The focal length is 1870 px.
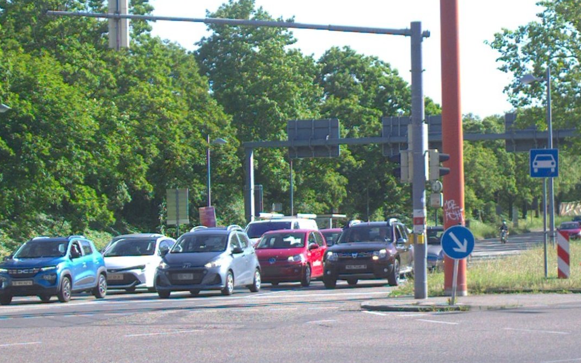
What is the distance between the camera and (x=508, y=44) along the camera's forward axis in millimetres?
72947

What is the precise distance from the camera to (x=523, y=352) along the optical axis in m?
21.1

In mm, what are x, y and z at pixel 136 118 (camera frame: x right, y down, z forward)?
(-5942, -2414, 72307)

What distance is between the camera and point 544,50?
73.4 metres

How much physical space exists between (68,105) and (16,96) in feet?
24.6

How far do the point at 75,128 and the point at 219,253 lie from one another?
33.1 m

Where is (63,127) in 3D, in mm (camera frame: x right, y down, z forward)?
(-8349, -1973, 68807)

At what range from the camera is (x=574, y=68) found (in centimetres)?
7396

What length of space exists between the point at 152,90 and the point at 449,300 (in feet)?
154

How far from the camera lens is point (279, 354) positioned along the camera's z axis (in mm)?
20866

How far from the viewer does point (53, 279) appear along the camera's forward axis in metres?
40.9

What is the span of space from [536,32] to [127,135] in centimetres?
1639

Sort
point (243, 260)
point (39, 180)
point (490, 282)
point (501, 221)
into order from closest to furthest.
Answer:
point (501, 221), point (490, 282), point (243, 260), point (39, 180)

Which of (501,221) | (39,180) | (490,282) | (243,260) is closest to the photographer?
(501,221)

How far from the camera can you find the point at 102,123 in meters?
69.5

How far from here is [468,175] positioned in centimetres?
3751

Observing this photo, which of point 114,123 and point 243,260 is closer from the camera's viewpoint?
point 243,260

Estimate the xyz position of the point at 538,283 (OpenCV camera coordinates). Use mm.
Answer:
(5114, 2091, 38613)

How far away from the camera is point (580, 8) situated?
72.4 meters

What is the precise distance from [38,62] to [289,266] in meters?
25.5

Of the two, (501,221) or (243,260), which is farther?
(243,260)

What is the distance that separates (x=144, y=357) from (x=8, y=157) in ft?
156
